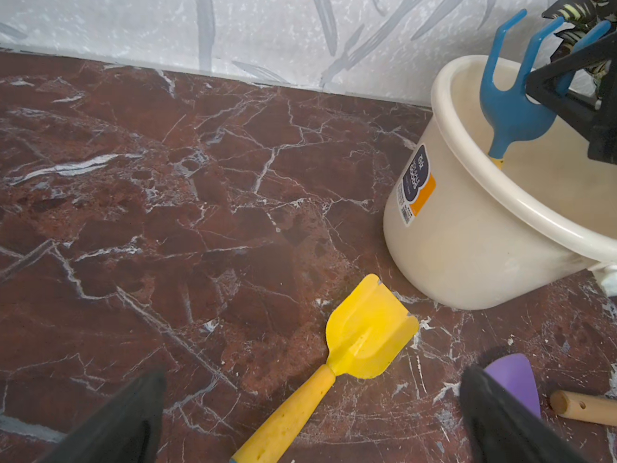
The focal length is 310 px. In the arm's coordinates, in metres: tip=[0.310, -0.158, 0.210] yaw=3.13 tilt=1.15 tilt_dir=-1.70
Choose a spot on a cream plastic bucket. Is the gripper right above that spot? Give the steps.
Cream plastic bucket: at (493, 246)
Going straight down, the gripper lands at: (245, 436)
Gap right in the picture ≈ 0.168 m
Gap up in the picture ≈ 0.111 m
Picture right, in the arm's axes = (cos(yaw), sin(yaw)) = (cos(3.13), sin(3.13)) = (-1.000, 0.012)
Picture up, in the arm's axes = (-sin(yaw), cos(yaw)) = (-0.012, -1.000)
Move = gap right × picture right + gap up × picture up = 0.168 × (-1.000, 0.012) + 0.111 × (-0.012, -1.000) = (-0.169, -0.109) m
Goal = tip + move = (0.310, -0.158) + (-0.169, -0.109) = (0.141, -0.267) m
Length of the move = √((-0.169)² + (-0.109)²) = 0.201 m
Lined up (within 0.02 m)? 0.201 ≥ 0.02, so no
